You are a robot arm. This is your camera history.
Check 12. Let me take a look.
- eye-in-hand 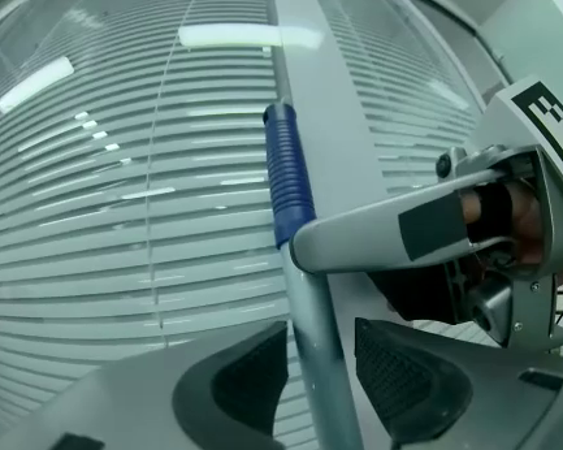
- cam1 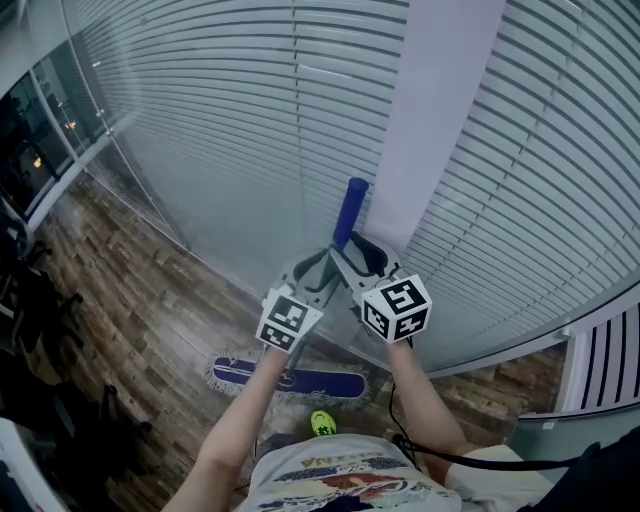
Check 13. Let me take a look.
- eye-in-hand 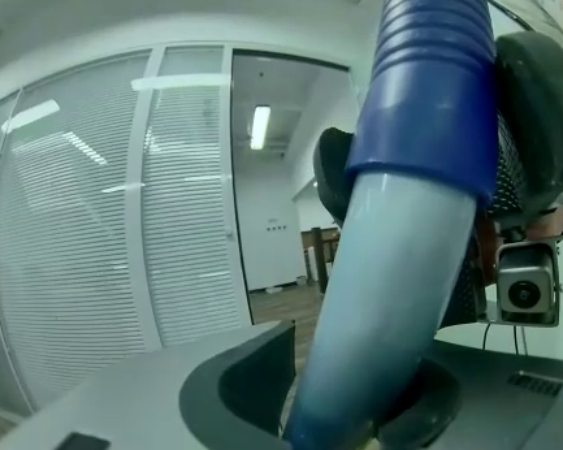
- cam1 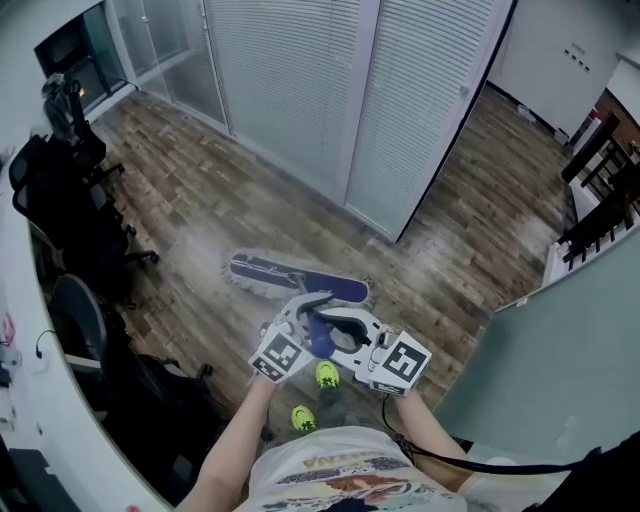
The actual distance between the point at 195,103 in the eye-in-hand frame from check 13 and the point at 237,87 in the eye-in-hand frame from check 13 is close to 2.282 m.
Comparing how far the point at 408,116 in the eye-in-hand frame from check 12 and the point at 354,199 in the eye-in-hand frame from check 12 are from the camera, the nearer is the point at 354,199 in the eye-in-hand frame from check 12.
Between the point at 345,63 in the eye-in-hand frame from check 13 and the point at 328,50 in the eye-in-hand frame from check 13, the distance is 0.169 m.
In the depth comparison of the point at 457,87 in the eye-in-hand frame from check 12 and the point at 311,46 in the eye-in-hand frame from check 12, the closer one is the point at 311,46 in the eye-in-hand frame from check 12.
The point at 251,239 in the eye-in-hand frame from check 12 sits 0.195 m from the camera.
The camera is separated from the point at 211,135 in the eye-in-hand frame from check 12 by 0.210 m.
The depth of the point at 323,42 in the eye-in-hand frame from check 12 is 0.255 m.
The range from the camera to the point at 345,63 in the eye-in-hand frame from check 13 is 1.198 m.
